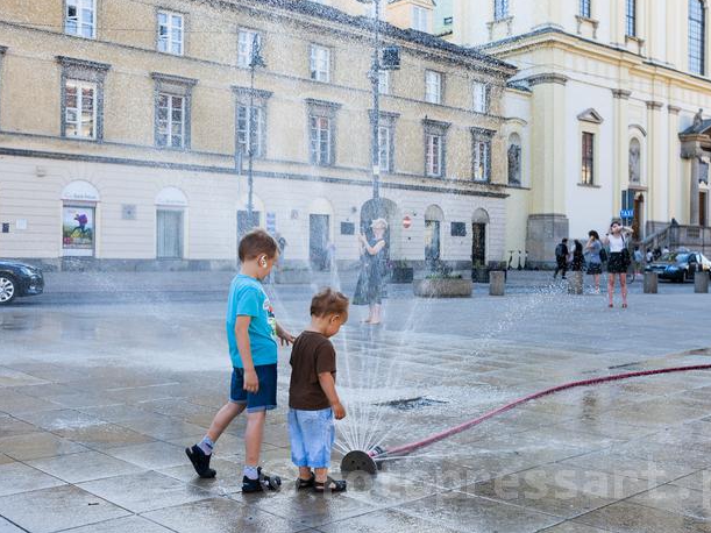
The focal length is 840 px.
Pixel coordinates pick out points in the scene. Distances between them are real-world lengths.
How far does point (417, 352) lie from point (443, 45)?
34046 mm

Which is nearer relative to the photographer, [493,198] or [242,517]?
[242,517]

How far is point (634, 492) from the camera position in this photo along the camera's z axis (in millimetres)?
4401

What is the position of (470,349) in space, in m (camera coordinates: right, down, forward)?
(1.48, 1.07, 10.69)

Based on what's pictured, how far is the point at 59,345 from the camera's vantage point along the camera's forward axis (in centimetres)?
1088

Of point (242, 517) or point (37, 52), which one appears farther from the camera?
point (37, 52)

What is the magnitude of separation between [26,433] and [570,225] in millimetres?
44550

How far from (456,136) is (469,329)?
31.0 metres

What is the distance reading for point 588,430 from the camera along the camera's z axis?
595 centimetres

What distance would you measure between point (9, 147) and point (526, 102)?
2896 centimetres

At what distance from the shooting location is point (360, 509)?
13.6 feet

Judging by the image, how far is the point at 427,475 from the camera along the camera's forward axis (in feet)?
15.7

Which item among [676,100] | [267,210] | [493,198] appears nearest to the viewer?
[267,210]

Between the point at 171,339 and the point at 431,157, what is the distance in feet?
104

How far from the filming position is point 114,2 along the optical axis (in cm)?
3058

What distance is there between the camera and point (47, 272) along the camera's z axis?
95.0 feet

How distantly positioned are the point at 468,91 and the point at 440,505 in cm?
4162

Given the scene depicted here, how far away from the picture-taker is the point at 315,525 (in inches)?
153

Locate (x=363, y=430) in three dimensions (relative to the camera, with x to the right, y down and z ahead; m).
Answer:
(0.06, 1.17, 5.97)

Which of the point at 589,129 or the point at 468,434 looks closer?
the point at 468,434

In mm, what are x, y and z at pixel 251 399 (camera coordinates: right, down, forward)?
(-562, 724, 4542)

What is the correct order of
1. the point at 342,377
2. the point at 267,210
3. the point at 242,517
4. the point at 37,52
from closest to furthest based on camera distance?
the point at 242,517
the point at 342,377
the point at 37,52
the point at 267,210

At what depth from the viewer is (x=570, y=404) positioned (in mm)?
6936
